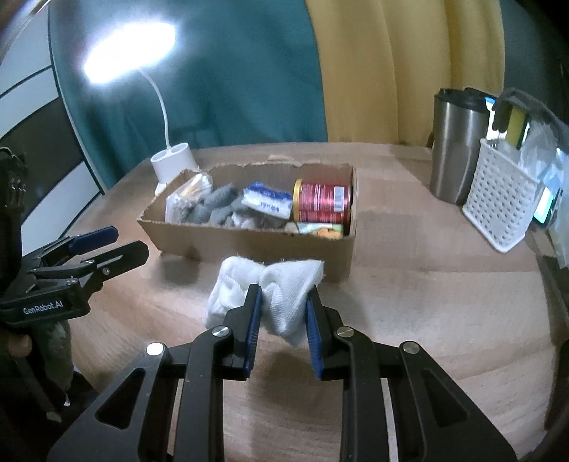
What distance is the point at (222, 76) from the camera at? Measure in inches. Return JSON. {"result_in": 15.3}
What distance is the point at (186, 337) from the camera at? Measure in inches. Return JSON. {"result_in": 7.5}
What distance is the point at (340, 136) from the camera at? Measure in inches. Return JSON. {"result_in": 17.8}
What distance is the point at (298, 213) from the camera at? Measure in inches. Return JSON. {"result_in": 9.3}
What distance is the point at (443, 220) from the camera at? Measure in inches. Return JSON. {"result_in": 9.5}
